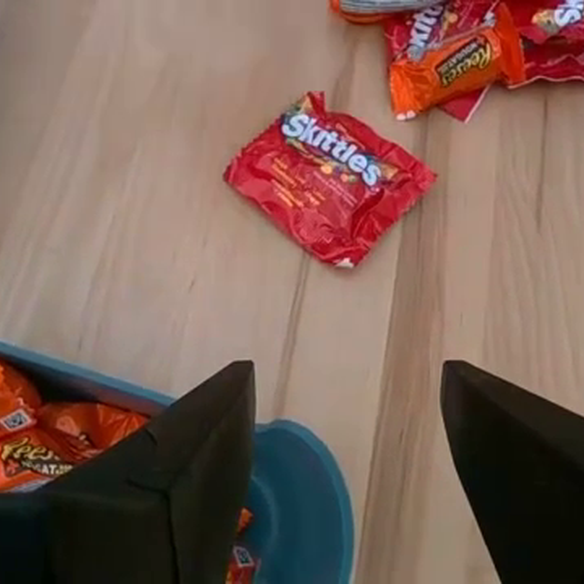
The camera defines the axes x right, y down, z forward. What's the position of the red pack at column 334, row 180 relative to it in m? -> (0.015, -0.057, 0.261)
